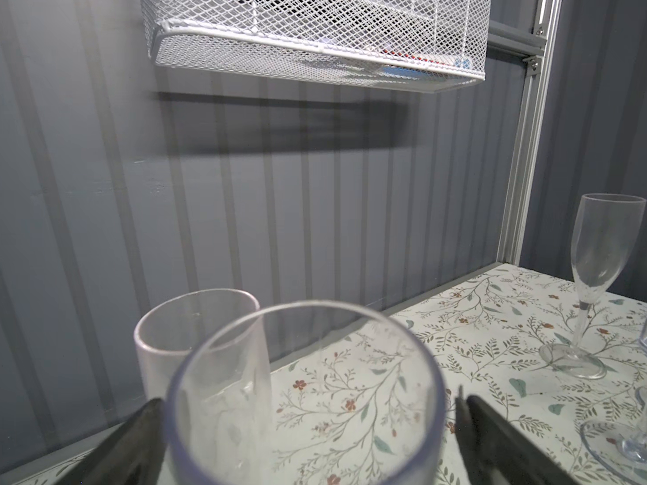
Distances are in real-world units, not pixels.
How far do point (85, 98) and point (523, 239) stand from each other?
89.8cm

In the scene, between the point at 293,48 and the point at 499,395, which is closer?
the point at 293,48

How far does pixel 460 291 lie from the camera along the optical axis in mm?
612

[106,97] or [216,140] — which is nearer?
[106,97]

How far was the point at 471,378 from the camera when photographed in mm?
392

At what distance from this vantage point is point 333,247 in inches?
19.07

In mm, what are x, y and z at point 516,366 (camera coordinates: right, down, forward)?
(261, 157, 412)

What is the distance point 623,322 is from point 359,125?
0.525m

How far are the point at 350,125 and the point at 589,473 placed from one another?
450mm

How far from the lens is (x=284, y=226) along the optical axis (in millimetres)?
426

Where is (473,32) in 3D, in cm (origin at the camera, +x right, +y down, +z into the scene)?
(19.2, -25.4, 39.1)

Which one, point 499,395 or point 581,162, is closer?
point 499,395

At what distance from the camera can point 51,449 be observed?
0.320 m

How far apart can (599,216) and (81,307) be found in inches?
22.99

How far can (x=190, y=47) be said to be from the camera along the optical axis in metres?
0.229

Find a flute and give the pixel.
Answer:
[301,437]

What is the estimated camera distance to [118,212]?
1.014ft

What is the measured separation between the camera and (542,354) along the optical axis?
1.412 ft
